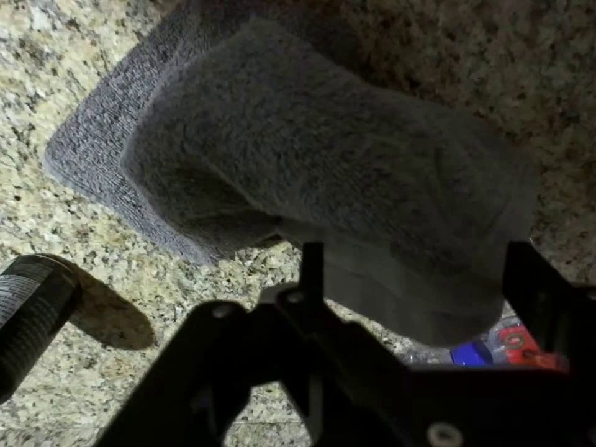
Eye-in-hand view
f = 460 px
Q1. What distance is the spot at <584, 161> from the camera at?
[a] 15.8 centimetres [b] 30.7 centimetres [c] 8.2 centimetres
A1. [b]

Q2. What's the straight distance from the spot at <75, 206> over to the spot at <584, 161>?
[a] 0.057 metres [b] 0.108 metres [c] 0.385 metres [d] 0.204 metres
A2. [c]

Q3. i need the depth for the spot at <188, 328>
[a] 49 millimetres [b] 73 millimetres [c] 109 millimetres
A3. [c]

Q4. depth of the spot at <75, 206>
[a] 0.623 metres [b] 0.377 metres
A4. [b]

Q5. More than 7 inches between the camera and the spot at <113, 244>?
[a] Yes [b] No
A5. [a]

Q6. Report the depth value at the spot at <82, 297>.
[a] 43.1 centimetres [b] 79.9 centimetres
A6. [a]

